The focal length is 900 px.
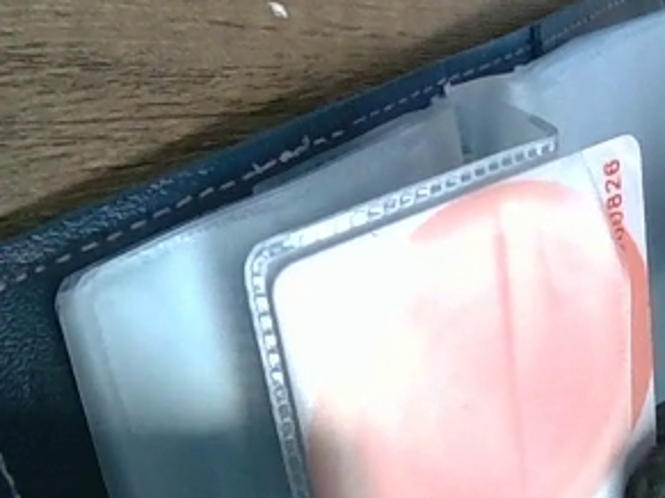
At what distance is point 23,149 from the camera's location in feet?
0.27

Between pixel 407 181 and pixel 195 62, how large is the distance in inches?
1.09

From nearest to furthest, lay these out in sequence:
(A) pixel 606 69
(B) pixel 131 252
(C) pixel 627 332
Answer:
(B) pixel 131 252
(C) pixel 627 332
(A) pixel 606 69

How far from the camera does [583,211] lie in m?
0.11

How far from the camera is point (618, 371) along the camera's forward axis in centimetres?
12.0

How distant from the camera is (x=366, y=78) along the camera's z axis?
0.12m

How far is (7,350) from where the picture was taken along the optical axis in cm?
7.8

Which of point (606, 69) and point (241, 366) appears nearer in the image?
point (241, 366)

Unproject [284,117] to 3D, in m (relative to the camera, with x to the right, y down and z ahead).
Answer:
(-0.006, -0.016, 0.109)

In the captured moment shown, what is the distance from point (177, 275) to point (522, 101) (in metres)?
0.06

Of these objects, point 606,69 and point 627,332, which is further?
point 606,69

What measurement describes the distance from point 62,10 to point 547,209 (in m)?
0.06

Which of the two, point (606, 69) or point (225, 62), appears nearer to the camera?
point (225, 62)

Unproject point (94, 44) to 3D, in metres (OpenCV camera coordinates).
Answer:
(-0.024, -0.020, 0.089)

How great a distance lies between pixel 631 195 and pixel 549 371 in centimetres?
2.6

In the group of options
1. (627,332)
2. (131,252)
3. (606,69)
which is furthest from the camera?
(606,69)

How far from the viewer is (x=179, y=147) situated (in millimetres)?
97

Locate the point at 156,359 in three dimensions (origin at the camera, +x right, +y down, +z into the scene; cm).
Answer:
(-1.6, 1.0, 8.3)

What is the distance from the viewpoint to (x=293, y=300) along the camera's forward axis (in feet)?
0.29

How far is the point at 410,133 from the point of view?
0.359 ft

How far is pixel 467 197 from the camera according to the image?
0.324 feet
